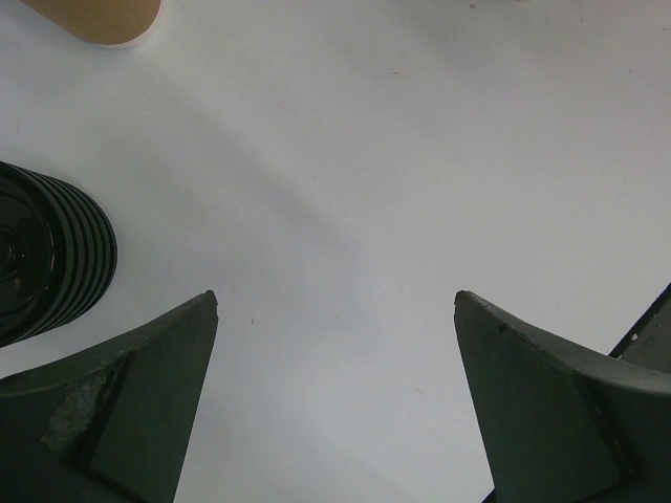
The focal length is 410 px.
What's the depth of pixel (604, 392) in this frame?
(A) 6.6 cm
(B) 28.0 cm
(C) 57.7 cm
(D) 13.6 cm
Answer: (A)
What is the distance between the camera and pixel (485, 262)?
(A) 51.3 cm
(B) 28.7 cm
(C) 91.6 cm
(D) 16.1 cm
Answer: (B)
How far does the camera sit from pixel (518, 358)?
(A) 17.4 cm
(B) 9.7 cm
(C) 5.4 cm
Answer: (B)
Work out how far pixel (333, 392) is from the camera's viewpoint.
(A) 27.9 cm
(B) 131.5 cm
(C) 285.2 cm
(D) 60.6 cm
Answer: (A)
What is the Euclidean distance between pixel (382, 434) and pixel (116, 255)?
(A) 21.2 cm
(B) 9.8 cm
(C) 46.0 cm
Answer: (A)
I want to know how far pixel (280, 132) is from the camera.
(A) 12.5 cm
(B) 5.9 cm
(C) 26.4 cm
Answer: (C)
